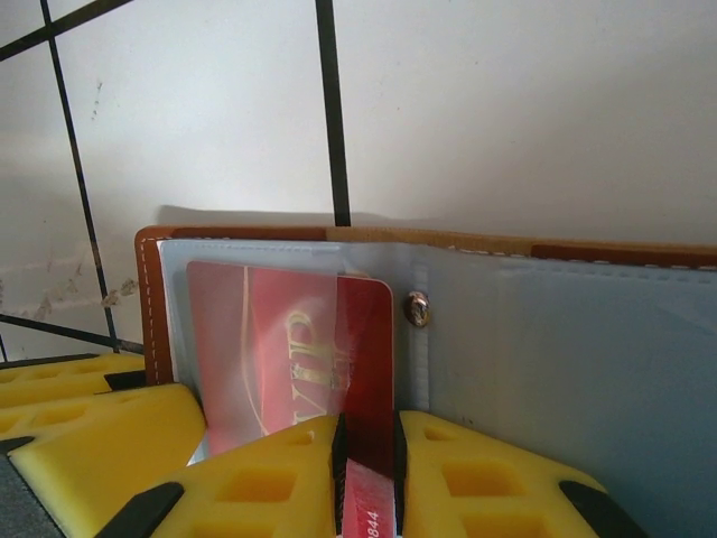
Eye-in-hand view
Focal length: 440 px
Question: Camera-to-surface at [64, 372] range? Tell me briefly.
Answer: Estimated at 129 millimeters.

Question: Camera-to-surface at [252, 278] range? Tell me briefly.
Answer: Estimated at 99 millimeters.

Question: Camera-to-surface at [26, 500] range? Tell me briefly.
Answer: Estimated at 84 millimeters.

